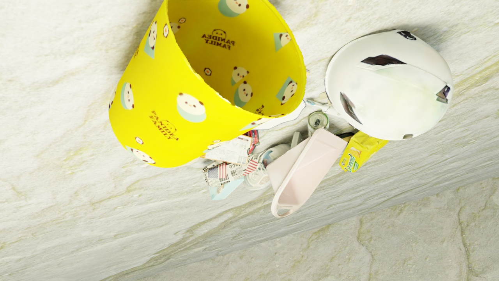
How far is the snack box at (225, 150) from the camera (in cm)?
86.3
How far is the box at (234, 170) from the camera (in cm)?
105.1
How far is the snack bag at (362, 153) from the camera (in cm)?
114.7
